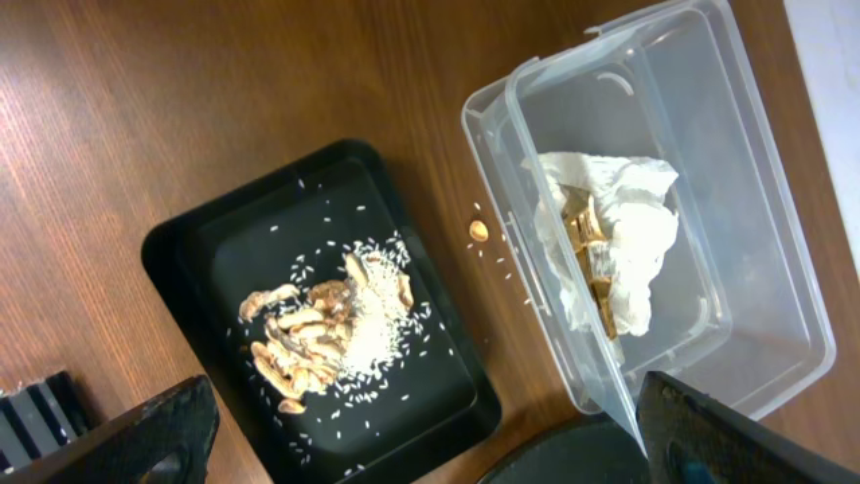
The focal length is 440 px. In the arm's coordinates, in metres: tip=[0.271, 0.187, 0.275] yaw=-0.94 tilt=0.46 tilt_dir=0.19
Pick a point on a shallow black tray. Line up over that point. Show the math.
Shallow black tray: at (219, 254)
Spot straight below the gripper: (362, 270)
Error right in the picture ~ -0.114 m
Error up in the picture ~ 0.013 m
Picture right, in the arm's axes = (cos(yaw), sin(yaw)) = (cos(-0.94), sin(-0.94)) = (0.590, -0.808)
Picture up, in the arm's axes = (-sin(yaw), cos(yaw)) = (0.808, 0.590)
Move = error right * picture right + error up * picture up = -0.114 * (0.590, -0.808) + 0.013 * (0.808, 0.590) = (-0.057, 0.100) m
Goal = tip + move = (0.271, 0.187) + (-0.057, 0.100) = (0.214, 0.287) m
Distance to move = sqrt((-0.057)**2 + 0.100**2) = 0.115 m
Already lined up (within 0.02 m)? 0.115 >= 0.02, so no
